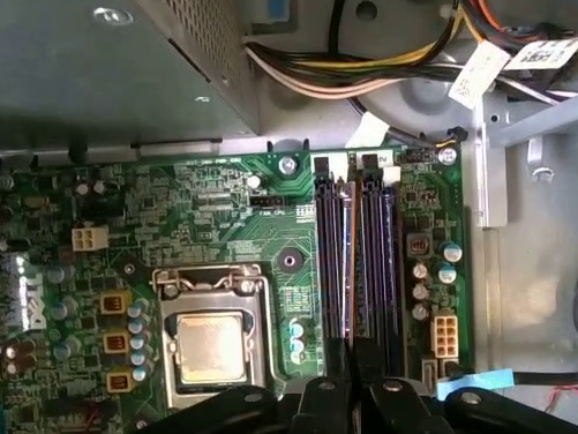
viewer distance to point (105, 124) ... 176 millimeters
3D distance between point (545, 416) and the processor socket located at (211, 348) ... 147 millimeters
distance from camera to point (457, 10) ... 180 millimeters
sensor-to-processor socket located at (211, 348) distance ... 209 millimeters
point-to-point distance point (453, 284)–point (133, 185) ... 154 millimeters
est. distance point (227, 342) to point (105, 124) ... 106 millimeters
